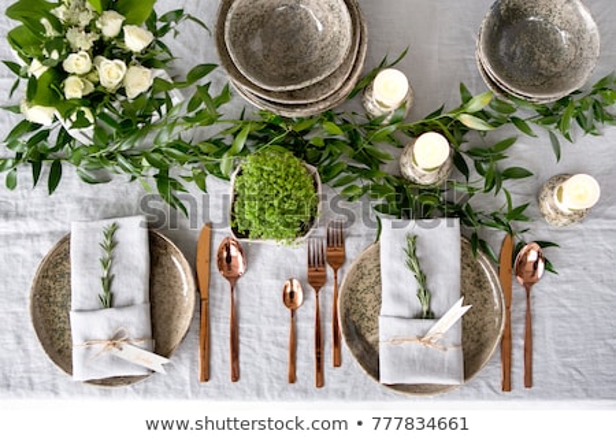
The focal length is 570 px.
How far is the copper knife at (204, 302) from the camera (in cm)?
92.4
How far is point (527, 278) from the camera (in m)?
0.914
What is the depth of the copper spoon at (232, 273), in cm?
92.6
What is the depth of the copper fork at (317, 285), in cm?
92.6
